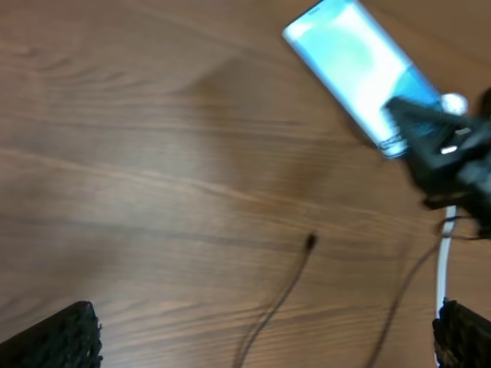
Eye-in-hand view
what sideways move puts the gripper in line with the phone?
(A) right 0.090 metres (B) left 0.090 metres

A

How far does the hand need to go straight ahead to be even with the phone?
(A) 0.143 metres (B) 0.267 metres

B

